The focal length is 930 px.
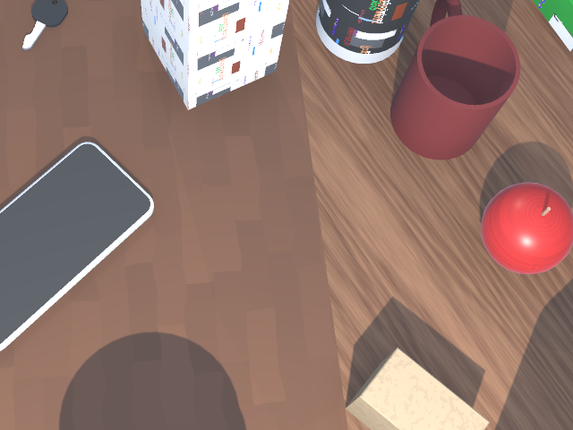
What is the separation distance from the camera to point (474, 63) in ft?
2.148

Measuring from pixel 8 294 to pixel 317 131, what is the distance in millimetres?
240

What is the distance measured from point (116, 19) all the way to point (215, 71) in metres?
0.104

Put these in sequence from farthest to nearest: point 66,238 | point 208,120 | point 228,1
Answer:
1. point 208,120
2. point 66,238
3. point 228,1

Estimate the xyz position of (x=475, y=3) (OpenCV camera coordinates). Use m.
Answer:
(0.146, -0.163, 0.717)

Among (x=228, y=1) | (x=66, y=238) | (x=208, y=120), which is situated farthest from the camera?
(x=208, y=120)

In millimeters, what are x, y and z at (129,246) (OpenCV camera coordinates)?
(-105, 21, 623)

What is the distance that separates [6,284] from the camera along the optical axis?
59.7 centimetres

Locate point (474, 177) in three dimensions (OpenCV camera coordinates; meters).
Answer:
(0.135, -0.027, 0.667)

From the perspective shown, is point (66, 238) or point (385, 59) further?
point (385, 59)

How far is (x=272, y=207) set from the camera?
2.108ft

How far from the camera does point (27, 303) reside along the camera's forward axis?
59.5 centimetres

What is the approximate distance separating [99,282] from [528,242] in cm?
28.1

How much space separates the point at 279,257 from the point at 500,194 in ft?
0.505

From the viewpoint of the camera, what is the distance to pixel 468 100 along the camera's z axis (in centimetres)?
68.3

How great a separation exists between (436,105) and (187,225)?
0.606 ft

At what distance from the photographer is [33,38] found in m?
0.664

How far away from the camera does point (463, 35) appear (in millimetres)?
631

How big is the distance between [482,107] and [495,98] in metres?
0.057

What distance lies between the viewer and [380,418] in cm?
55.8

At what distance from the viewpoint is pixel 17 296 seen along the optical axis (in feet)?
1.954

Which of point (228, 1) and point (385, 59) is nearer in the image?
point (228, 1)
